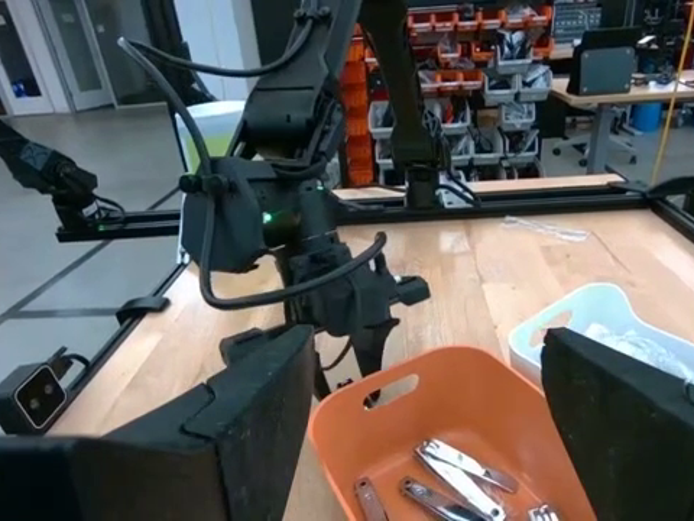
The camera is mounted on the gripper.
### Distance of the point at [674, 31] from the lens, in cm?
231.9 centimetres

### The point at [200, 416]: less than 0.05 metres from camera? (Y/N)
N

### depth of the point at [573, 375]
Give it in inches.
3.4 inches

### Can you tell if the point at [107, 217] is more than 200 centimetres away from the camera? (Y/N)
N

